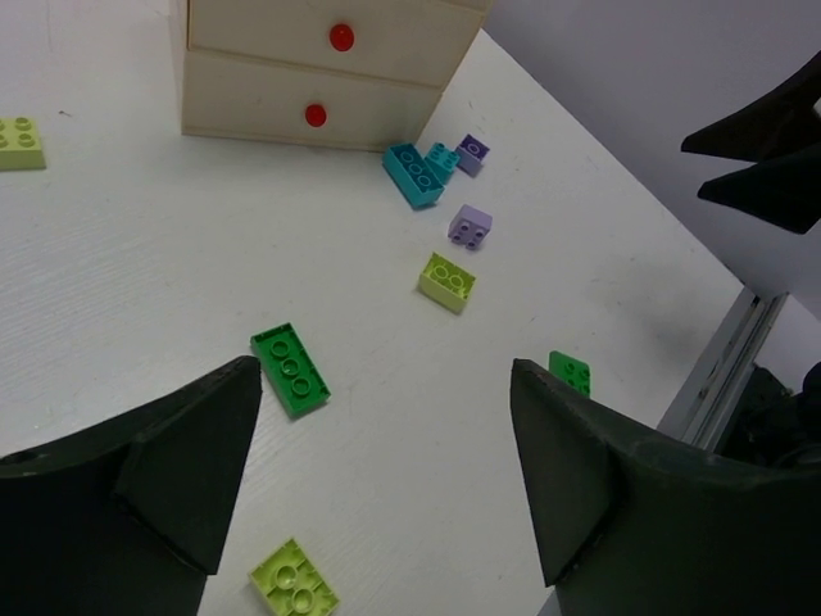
Question: Is it true that the lime brick located at (21, 146) is anywhere but the left half of the image?
Answer: No.

Question: To crop away whatever lies beyond the red knob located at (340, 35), on the side opposite the lilac brick located at (471, 223), which edge of the image would you trim, right or left?
Answer: Left.

Question: Suppose the image is a map with north at the bottom. Is the red knob north of the lime brick located at (21, 146)?
Answer: No.

